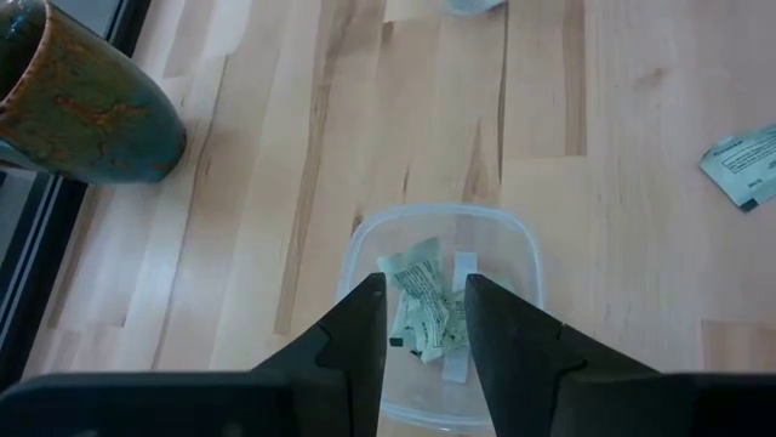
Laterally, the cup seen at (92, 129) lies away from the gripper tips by 0.194 meters to the left.
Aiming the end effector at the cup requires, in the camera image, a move up.
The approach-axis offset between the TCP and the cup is 0.146 meters.
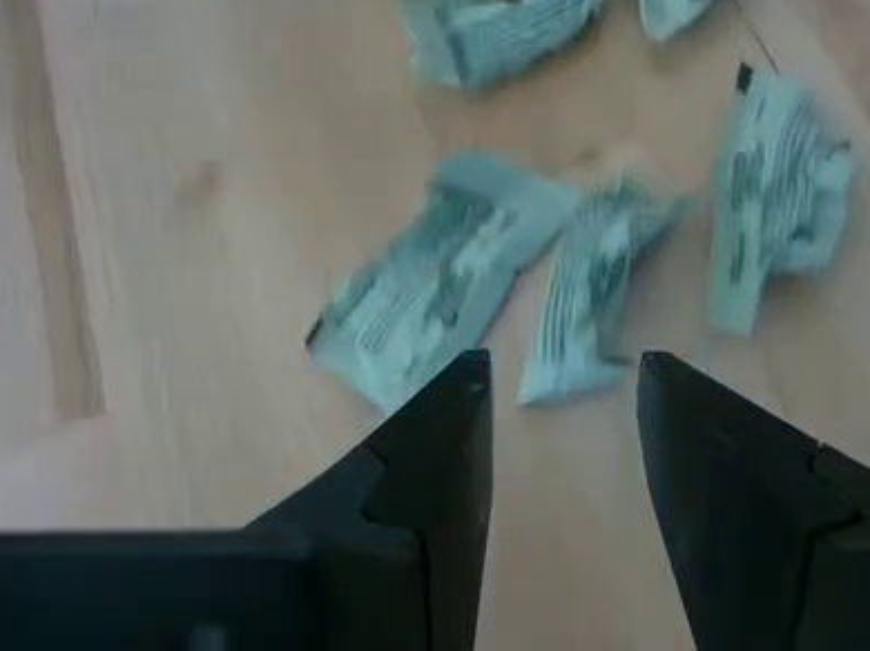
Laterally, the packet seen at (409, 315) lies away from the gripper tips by 0.029 meters to the left.
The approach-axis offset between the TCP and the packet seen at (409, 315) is 0.036 meters.
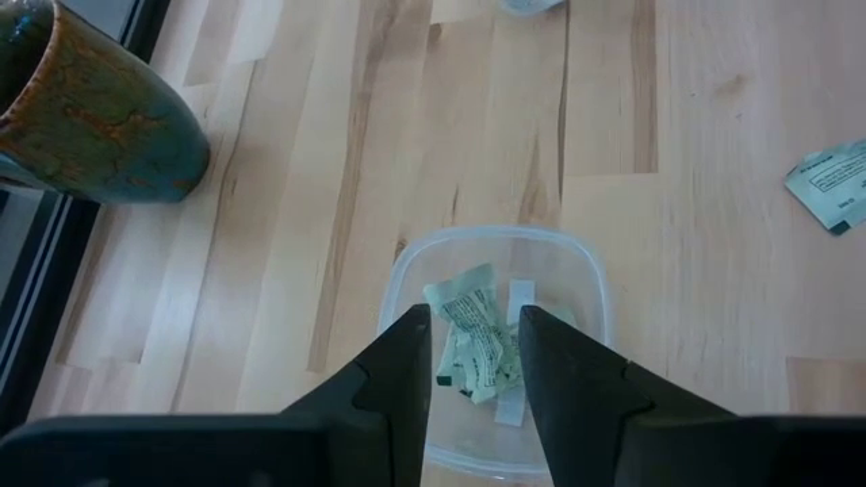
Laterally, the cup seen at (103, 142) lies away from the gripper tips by 0.193 meters to the left.
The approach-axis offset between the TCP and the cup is 0.146 meters.
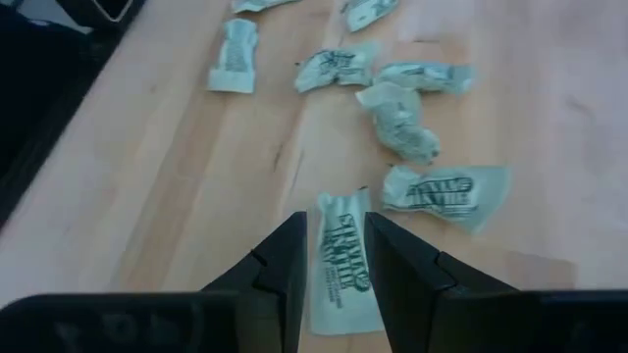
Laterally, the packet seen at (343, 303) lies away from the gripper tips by 0.003 meters to the right.
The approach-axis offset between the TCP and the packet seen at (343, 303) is 0.009 meters.
